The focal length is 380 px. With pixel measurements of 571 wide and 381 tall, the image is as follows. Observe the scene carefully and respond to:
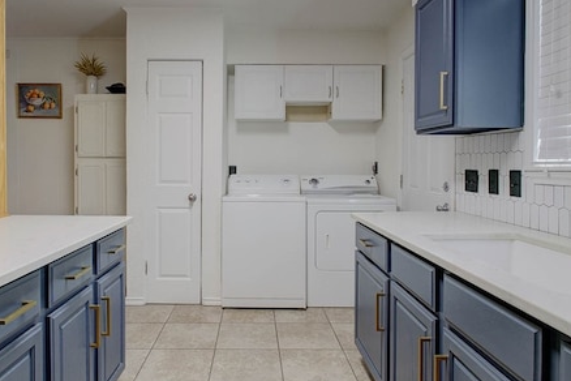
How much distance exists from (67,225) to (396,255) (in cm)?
144

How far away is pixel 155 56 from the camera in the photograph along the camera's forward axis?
298 cm

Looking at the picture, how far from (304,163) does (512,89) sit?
2149 mm

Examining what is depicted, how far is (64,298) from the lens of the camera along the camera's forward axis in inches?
51.7

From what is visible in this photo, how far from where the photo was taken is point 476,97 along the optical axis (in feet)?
5.79

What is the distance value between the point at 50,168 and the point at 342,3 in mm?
3167

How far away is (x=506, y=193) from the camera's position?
188 cm

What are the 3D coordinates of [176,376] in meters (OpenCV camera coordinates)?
(-0.61, 1.02, 2.11)

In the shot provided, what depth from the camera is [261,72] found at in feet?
11.2

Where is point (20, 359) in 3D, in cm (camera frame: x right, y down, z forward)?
(-76, 48, 106)

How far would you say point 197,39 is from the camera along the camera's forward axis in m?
2.99

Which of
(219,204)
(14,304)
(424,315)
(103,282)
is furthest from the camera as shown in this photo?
(219,204)

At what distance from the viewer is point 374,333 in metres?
1.93

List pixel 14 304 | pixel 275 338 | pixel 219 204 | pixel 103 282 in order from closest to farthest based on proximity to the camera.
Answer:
pixel 14 304, pixel 103 282, pixel 275 338, pixel 219 204

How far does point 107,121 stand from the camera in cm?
324

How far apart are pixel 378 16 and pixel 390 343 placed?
258 centimetres

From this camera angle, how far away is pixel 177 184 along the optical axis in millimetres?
3095

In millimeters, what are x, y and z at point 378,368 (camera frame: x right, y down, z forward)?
(429, 829, 1875)

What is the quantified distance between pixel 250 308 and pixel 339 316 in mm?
704

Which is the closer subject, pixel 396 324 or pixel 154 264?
pixel 396 324

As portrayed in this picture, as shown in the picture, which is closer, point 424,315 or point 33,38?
point 424,315

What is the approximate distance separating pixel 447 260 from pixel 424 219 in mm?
845

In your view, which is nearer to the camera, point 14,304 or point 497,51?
point 14,304
